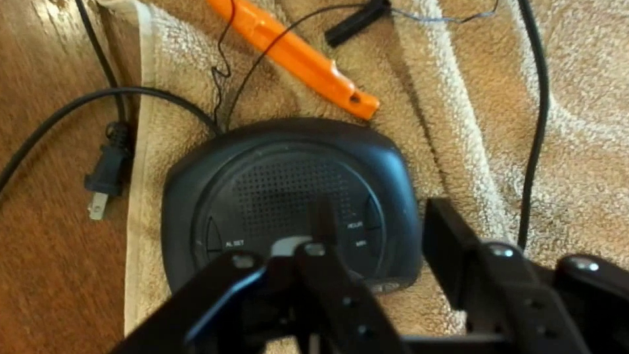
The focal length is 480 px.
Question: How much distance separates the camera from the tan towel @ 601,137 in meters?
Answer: Around 0.30 m.

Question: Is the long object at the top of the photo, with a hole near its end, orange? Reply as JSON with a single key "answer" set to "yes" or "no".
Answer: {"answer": "yes"}

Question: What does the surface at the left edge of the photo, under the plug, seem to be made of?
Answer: Brown wood

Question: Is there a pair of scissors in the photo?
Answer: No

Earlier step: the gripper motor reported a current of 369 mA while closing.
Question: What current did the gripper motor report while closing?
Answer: The gripper motor reported a current of 369 mA.

